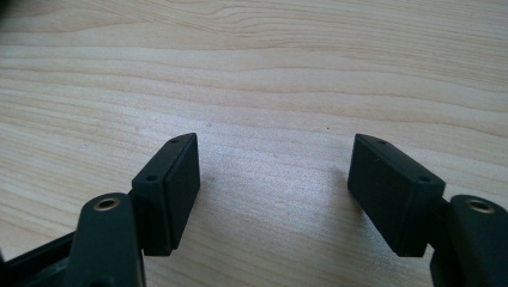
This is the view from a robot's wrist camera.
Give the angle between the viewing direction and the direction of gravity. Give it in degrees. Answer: ~28°
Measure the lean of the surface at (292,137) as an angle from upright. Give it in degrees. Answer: ~90°
